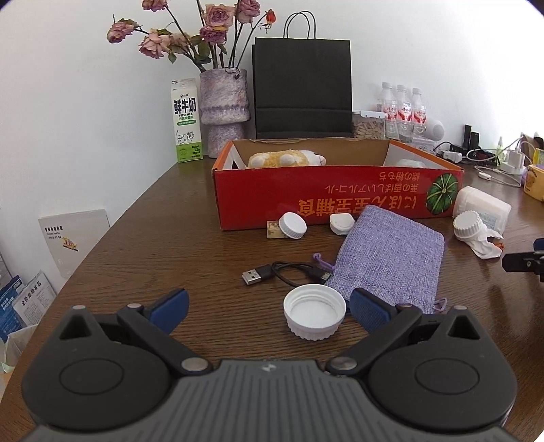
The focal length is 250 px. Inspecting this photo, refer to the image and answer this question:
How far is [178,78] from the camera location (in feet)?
2.071

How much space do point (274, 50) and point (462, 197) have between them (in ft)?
1.806

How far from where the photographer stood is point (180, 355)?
6.3 cm

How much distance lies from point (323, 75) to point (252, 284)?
58.8 cm

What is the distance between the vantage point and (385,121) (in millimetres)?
622

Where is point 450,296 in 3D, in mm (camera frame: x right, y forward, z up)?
(154, 171, -59)

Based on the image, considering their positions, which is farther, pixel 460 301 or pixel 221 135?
pixel 221 135

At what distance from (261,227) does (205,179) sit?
10.09 inches

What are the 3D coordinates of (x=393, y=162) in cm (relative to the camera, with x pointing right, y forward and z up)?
(24.8, 45.6, 13.1)

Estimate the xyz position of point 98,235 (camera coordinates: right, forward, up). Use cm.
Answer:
(-67.8, 84.1, -3.2)

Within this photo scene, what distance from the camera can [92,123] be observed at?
0.656 m

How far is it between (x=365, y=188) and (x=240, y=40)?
24.11 inches

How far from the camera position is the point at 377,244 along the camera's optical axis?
211mm

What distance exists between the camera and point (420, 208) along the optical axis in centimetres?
29.0

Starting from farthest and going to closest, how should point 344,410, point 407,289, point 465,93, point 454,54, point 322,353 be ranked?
point 465,93 → point 454,54 → point 407,289 → point 322,353 → point 344,410

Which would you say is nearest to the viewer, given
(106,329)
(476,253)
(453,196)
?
(106,329)

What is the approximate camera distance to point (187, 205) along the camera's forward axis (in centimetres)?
37.0

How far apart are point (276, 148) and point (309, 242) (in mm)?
262

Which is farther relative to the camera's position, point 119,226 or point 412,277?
point 119,226

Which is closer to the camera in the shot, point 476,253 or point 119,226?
point 476,253

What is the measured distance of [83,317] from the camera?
7.1cm

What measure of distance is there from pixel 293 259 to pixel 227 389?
18.9cm

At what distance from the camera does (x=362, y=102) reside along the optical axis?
69.6 cm
